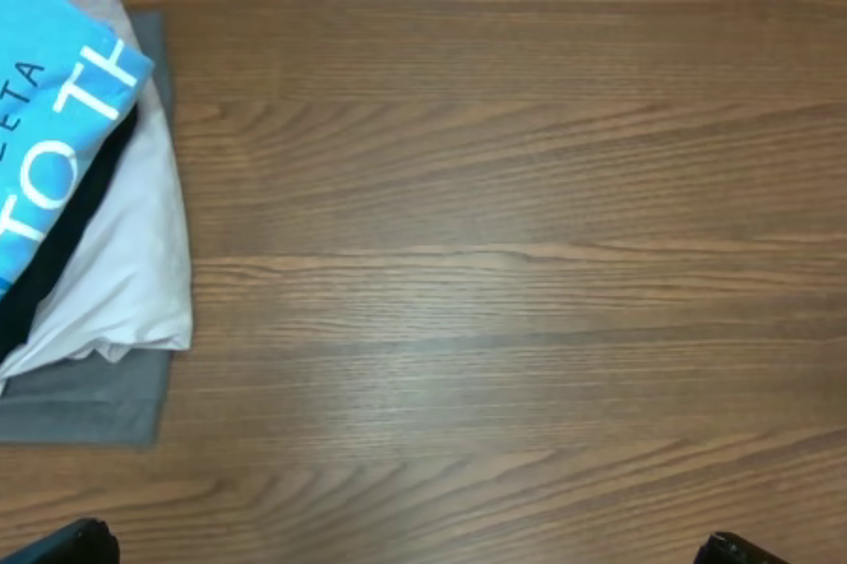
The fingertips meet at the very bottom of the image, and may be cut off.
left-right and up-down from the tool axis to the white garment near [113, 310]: Left by 0.186 meters, then down by 0.080 meters.
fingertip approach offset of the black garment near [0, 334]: 0.254 meters.
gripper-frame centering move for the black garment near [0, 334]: Left by 0.244 meters, then down by 0.084 meters.
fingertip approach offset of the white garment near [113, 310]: 0.280 meters.
